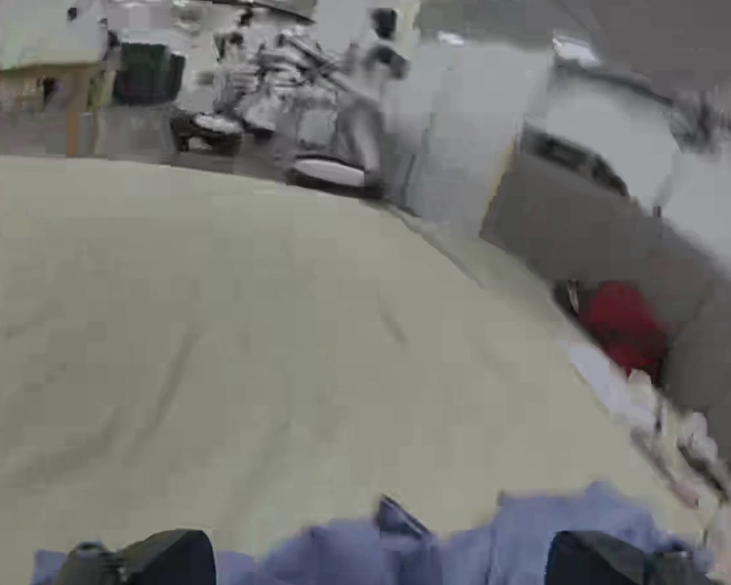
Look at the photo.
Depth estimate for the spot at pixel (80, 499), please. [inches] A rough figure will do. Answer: Depth: 6 inches.
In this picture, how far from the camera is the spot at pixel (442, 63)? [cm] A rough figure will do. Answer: Looks like 316 centimeters.
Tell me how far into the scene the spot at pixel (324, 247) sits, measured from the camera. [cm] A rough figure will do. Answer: Somewhere near 74 centimeters.
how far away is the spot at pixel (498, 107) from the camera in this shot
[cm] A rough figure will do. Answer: It's about 267 centimeters away.
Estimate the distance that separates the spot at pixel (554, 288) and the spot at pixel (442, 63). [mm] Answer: Around 3100 millimeters, point to point.
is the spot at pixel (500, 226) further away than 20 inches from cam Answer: yes
